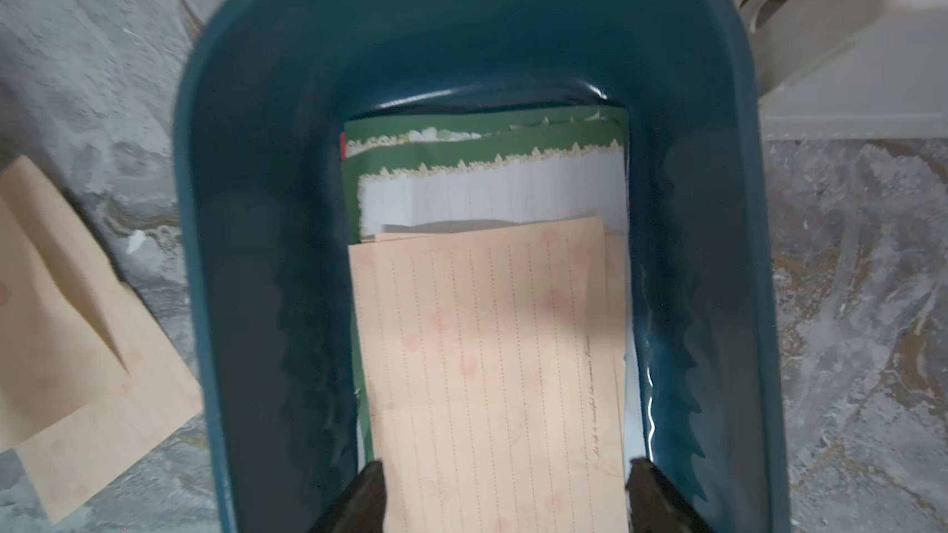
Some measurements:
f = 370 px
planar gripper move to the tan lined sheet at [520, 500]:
right: 0.3cm and down: 6.9cm
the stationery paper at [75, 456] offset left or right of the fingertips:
left: 22.7cm
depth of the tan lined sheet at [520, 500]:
16.3cm
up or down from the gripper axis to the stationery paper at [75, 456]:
down
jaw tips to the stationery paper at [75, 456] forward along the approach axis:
6.7cm
